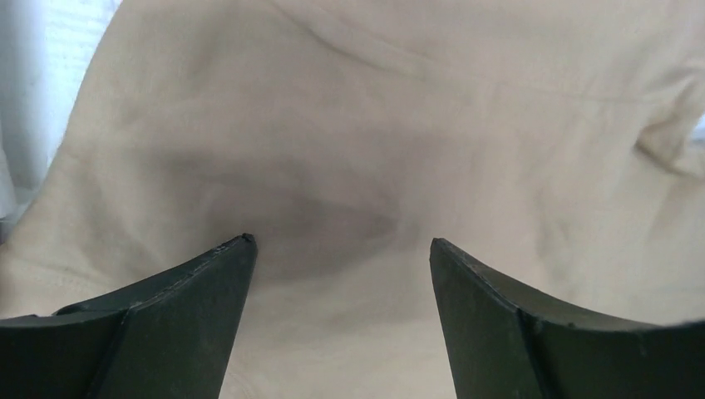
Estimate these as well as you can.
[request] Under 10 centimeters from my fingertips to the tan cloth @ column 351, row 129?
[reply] yes
